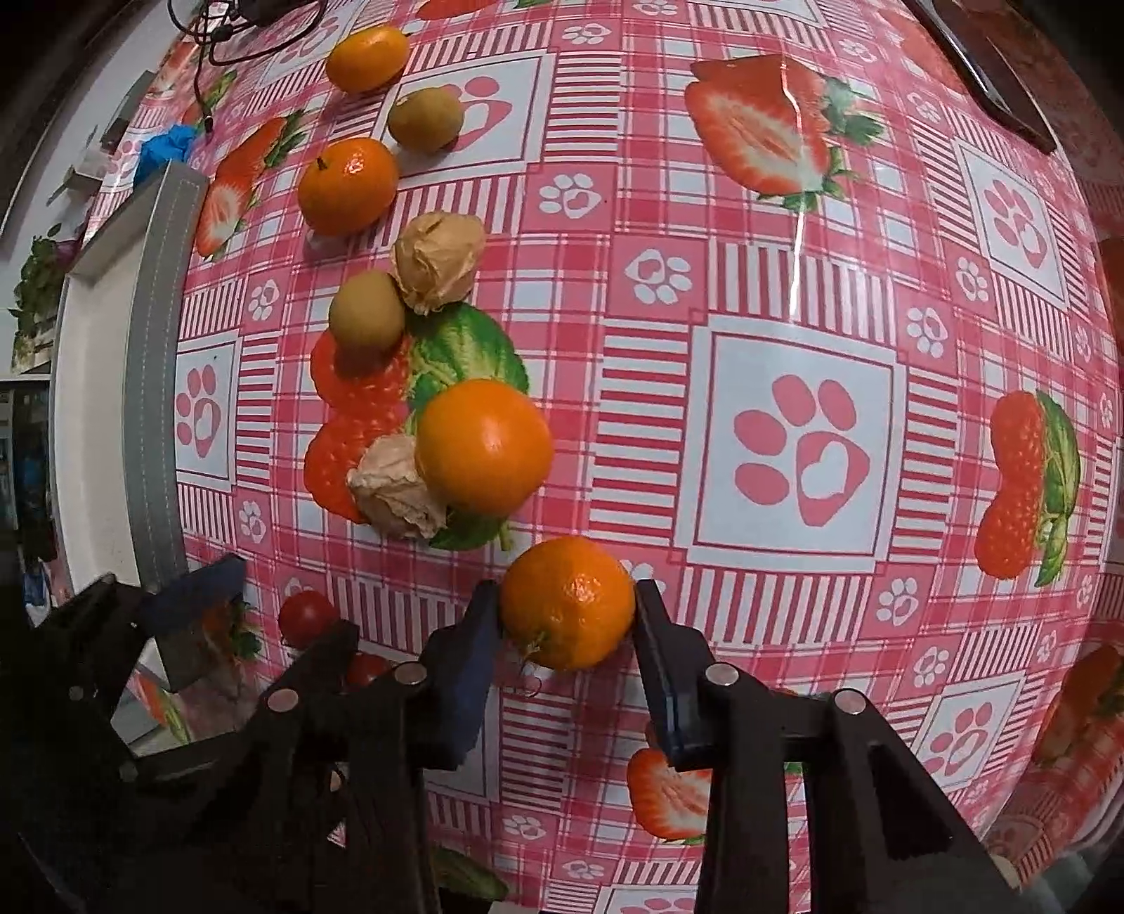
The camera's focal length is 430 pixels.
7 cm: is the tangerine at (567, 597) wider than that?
no
